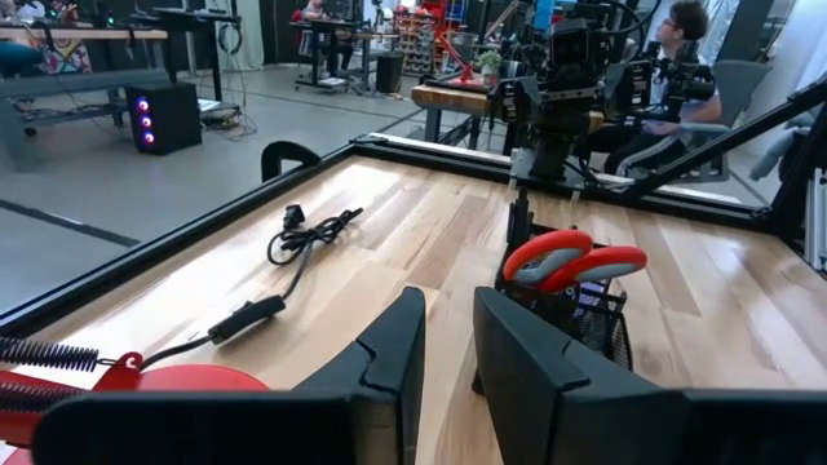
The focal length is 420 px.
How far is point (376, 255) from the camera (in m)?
0.494
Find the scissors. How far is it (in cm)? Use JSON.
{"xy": [575, 264], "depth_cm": 24.2}
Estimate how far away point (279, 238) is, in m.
0.488
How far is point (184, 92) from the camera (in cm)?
332.8
